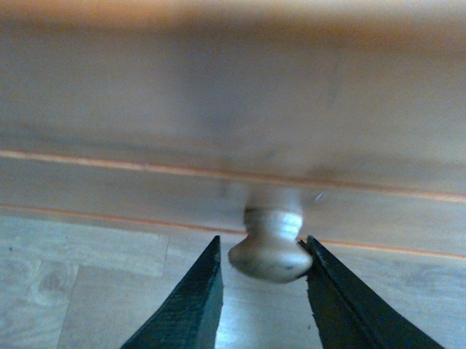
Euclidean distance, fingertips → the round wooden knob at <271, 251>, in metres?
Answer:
0.024 m, roughly.
